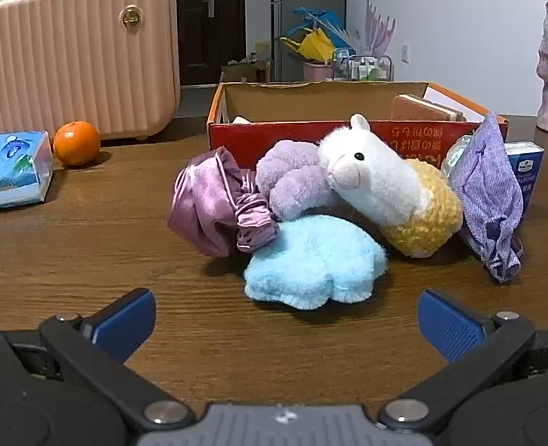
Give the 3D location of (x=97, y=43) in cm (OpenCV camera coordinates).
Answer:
(-23.8, -23.4, 48.0)

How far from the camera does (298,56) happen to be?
2.819 metres

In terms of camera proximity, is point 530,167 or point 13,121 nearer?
point 530,167

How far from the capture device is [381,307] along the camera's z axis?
26.2 centimetres

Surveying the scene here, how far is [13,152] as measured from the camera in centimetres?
38.1

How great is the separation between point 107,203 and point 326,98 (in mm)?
359

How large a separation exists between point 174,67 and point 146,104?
3.10 inches

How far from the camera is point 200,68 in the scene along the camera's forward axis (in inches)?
180.69

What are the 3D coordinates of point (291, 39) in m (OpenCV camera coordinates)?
(0.118, -1.280, 2.699)

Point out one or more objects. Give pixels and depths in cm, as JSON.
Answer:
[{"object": "purple plush", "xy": [291, 180], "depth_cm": 28.3}, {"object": "alpaca", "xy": [393, 191], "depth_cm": 26.9}, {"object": "blue plush", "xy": [315, 260], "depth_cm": 25.4}]

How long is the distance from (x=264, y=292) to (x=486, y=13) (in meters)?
1.335

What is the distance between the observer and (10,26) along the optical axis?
0.443 m

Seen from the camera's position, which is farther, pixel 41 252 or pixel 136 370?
pixel 41 252

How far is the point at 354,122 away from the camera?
0.289 m

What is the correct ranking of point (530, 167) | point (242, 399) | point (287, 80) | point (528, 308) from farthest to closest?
point (287, 80) > point (530, 167) > point (528, 308) > point (242, 399)

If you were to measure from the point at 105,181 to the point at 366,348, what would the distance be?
0.351 m

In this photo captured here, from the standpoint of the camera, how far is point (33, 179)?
15.07 inches

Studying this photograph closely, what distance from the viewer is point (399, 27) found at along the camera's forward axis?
1.860 m
